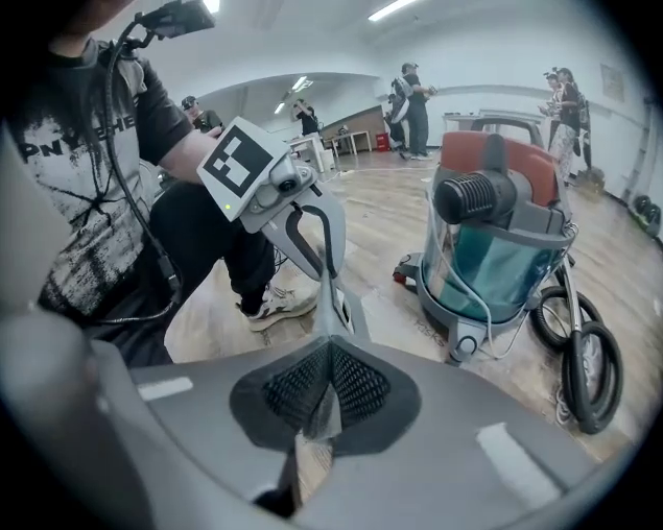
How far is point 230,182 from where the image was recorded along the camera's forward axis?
0.130 meters

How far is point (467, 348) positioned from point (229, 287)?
98.6 cm

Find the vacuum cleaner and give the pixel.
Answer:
(499, 239)

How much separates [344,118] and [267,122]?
2.714 m

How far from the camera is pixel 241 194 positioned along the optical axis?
136 mm

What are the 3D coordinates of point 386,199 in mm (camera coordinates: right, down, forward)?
(418, -492, 1099)

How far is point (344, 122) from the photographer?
4514 millimetres

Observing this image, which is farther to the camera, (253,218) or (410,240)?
(410,240)

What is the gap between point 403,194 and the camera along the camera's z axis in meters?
1.108

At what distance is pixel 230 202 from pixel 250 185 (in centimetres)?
2.8

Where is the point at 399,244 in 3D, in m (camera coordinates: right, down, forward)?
(0.308, -0.091, 0.678)

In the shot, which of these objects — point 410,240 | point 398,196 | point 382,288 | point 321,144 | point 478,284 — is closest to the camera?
point 478,284

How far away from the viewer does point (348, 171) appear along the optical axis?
2359 mm

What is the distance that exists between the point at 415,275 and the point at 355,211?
2.481ft

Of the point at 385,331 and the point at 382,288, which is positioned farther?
the point at 382,288

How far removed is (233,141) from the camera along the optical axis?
11.6 cm

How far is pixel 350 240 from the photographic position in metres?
0.806

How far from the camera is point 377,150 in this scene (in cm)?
449.8

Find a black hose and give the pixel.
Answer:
(583, 354)
